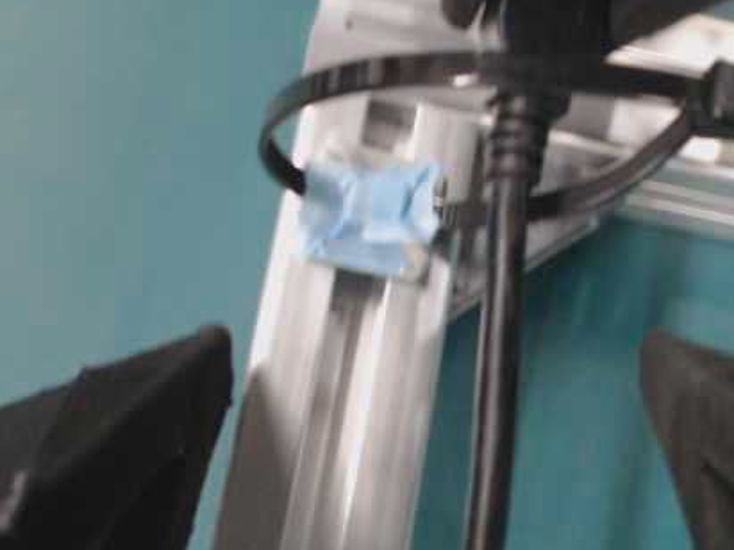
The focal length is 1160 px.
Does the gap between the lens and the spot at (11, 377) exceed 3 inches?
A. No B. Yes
B. Yes
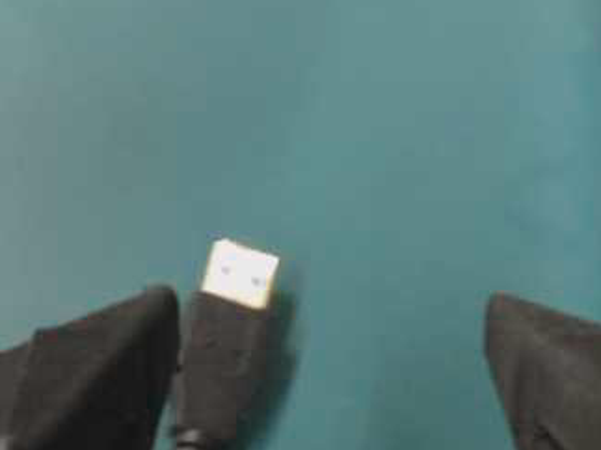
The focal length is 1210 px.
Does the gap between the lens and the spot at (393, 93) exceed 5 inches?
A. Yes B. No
A. Yes
